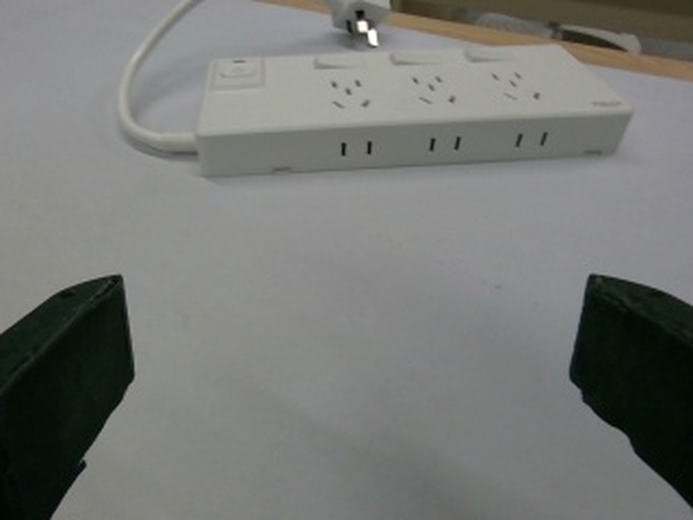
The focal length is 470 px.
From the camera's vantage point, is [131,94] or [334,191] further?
[131,94]

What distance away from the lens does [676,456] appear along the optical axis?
0.08m

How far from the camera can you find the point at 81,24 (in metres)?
0.38

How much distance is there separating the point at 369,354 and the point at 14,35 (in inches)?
16.05

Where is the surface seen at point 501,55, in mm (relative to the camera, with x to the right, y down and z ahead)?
(90, -119, 281)

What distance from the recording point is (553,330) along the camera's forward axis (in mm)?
171

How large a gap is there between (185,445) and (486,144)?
192 millimetres

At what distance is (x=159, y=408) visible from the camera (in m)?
0.14

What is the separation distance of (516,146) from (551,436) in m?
0.15

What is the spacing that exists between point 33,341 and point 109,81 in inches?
11.77

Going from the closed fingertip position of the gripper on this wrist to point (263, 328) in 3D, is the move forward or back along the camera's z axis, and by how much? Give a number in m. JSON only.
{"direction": "forward", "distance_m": 0.053}

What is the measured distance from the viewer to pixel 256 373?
153 mm

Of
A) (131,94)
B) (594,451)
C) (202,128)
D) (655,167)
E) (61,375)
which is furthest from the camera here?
(131,94)

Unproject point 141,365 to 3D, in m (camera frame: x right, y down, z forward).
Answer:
(-0.069, 0.035, 0.153)

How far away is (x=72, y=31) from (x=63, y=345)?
41.1 cm

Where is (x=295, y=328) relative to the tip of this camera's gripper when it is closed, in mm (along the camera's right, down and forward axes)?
(-18, 16, 54)

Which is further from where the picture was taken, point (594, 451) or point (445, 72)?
point (445, 72)

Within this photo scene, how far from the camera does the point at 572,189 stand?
9.11 inches

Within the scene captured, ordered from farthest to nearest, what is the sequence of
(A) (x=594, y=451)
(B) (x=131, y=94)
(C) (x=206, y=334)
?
(B) (x=131, y=94), (C) (x=206, y=334), (A) (x=594, y=451)

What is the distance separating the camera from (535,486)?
133 mm

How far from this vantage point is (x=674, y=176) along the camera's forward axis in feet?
0.79

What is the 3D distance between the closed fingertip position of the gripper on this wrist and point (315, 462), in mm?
54

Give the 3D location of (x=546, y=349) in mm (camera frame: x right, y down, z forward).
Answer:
(68, 31, 165)

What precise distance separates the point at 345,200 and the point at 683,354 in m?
0.16

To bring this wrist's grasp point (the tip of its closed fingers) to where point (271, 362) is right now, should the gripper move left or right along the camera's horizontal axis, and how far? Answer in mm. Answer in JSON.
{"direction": "left", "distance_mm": 25}

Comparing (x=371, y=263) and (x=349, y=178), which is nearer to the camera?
(x=371, y=263)

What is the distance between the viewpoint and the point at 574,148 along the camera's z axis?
249 mm
